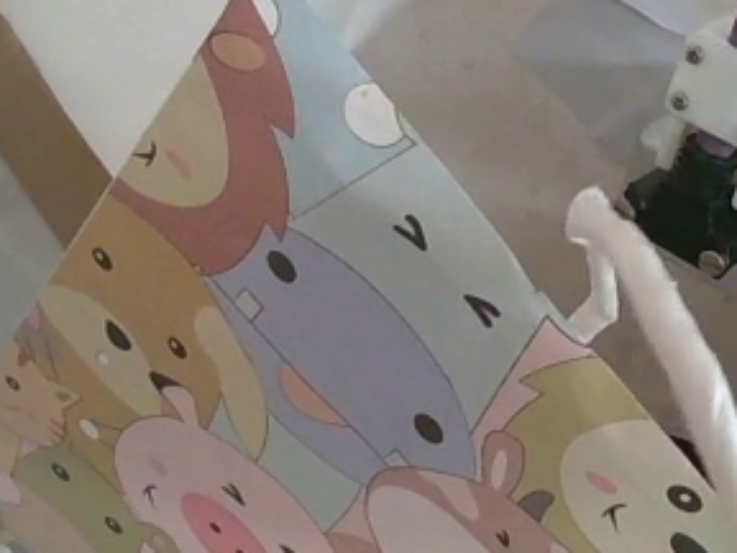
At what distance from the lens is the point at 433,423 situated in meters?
0.169

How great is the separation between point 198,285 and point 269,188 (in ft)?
0.101

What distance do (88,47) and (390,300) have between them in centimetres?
31.3

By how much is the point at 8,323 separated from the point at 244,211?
25.3 cm

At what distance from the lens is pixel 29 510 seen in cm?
27.1

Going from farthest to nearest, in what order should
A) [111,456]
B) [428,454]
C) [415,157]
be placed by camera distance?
[111,456]
[428,454]
[415,157]

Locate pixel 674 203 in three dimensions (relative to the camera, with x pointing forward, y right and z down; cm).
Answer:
(17.4, 5.5, -1.3)

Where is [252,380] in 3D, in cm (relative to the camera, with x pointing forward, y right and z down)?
(19.1, -2.1, 1.9)

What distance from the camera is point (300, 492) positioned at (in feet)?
0.656

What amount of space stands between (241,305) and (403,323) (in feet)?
0.112

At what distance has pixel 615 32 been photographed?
23.4cm

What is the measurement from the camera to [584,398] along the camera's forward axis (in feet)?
0.484

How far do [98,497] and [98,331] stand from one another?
2.18 inches

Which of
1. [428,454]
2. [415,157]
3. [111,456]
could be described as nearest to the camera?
[415,157]

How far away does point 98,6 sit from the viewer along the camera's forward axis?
0.450m

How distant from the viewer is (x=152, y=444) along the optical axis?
0.222 metres

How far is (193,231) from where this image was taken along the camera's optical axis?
0.180 m

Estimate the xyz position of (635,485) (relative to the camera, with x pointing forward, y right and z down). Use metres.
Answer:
(0.150, 0.041, 0.032)

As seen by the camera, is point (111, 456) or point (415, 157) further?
point (111, 456)

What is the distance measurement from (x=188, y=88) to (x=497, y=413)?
0.071 m

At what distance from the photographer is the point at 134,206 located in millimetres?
187
